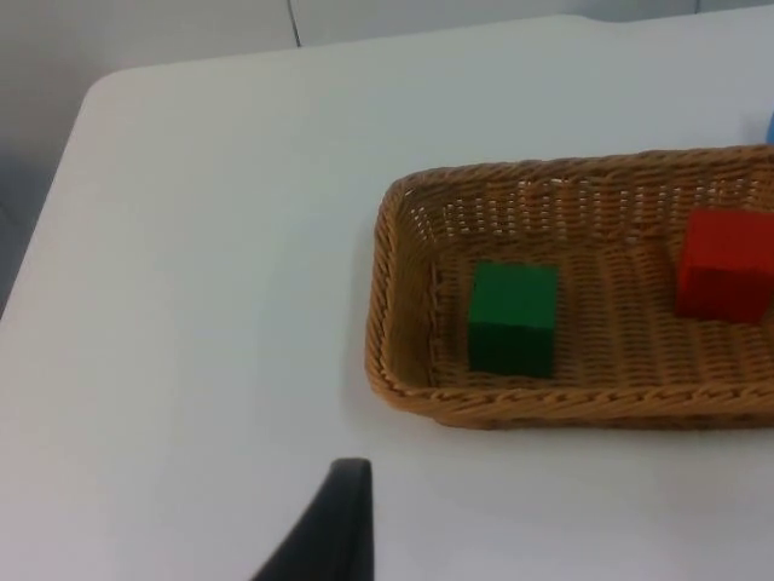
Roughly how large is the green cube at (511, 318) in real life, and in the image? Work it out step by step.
Real size ≈ 6.7 cm
Edges: (509, 374), (514, 264)
Apparent size = √((514 − 509)² + (374 − 264)²) = 110 px
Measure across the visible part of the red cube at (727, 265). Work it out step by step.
Real size ≈ 6.6 cm
Edges: (722, 319), (734, 211)
Apparent size = √((734 − 722)² + (319 − 211)²) = 109 px
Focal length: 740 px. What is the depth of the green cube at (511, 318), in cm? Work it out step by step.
Distance = focal length × real size ÷ apparent size = 740 × 6.7 ÷ 110 = 45.1 cm
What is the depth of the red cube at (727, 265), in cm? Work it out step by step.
Distance = focal length × real size ÷ apparent size = 740 × 6.6 ÷ 109 = 44.8 cm
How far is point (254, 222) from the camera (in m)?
0.588
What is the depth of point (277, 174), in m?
0.622
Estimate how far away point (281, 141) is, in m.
0.651
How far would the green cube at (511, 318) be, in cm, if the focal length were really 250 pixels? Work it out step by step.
Distance = focal length × real size ÷ apparent size = 250 × 6.7 ÷ 110 = 15.2 cm
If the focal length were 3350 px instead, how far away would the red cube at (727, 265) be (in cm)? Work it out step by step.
Distance = focal length × real size ÷ apparent size = 3350 × 6.6 ÷ 109 = 202.8 cm
